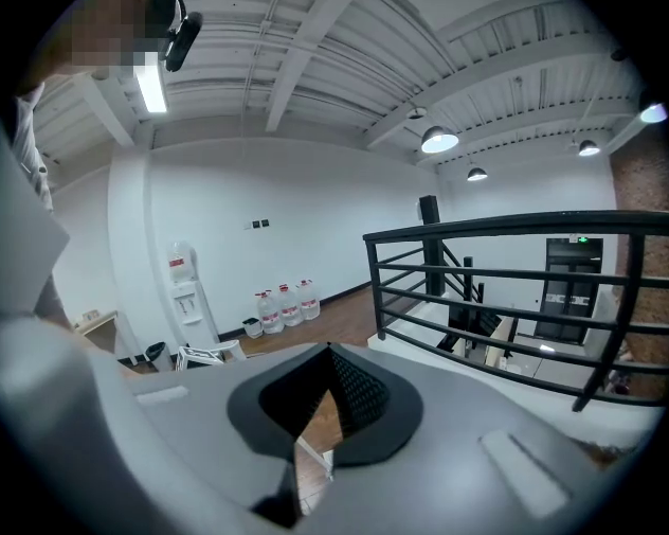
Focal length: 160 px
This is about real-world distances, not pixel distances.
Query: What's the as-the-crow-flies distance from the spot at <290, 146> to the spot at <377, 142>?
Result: 166 cm.
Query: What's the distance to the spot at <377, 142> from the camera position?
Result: 250 cm.
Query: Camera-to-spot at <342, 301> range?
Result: 255 cm.
